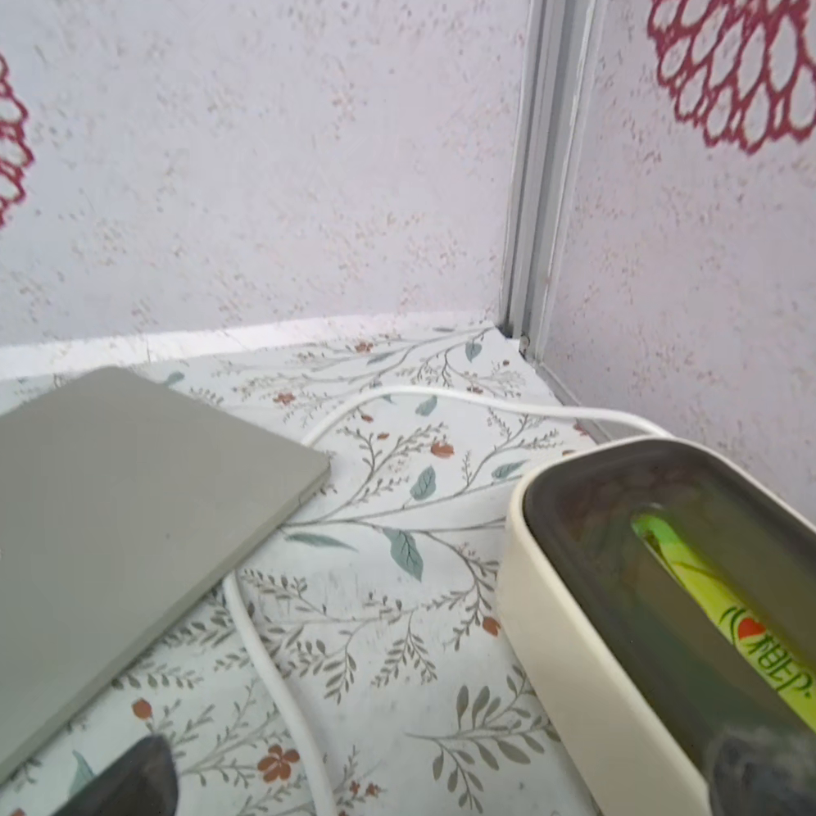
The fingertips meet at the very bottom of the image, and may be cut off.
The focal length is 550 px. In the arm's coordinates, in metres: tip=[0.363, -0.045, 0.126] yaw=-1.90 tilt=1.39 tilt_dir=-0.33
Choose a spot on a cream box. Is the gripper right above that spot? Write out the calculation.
Cream box: at (602, 659)
Spot straight below the gripper: below the image
Offset right in the image ≈ 0.052 m
Offset up in the image ≈ 0.061 m
Image right, in the arm's axes = (cos(yaw), sin(yaw)) = (cos(-1.90), sin(-1.90)) = (-0.323, -0.946)
Image up, in the arm's axes = (-sin(yaw), cos(yaw)) = (0.946, -0.323)
Move = offset right · image right + offset up · image up = 0.052 · (-0.323, -0.946) + 0.061 · (0.946, -0.323) = (0.041, -0.069) m
New position = tip + move = (0.363, -0.045) + (0.041, -0.069) = (0.404, -0.114) m
Length of the move = √(0.041² + (-0.069)²) = 0.080 m
Lined up (within 0.02 m)? 0.080 ≥ 0.02, so no
